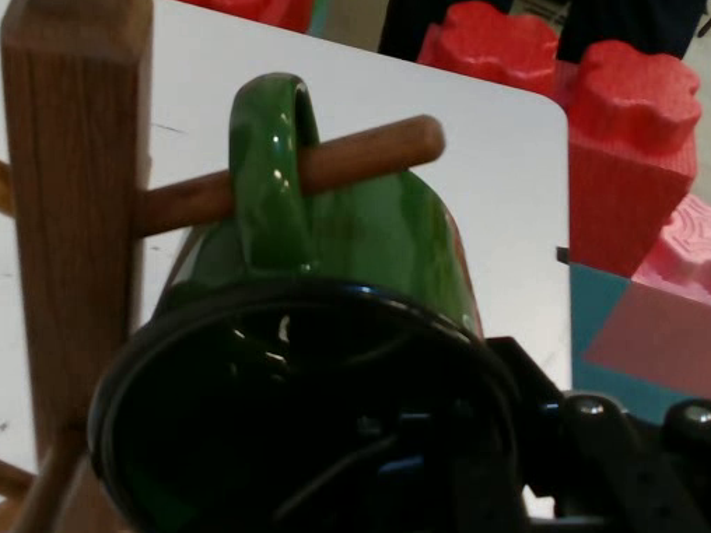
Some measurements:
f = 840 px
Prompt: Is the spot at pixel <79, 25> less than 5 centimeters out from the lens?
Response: Nope

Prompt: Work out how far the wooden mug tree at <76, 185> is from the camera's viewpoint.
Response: ~14.8 centimeters

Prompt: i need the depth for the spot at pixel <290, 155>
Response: ~14.2 centimeters

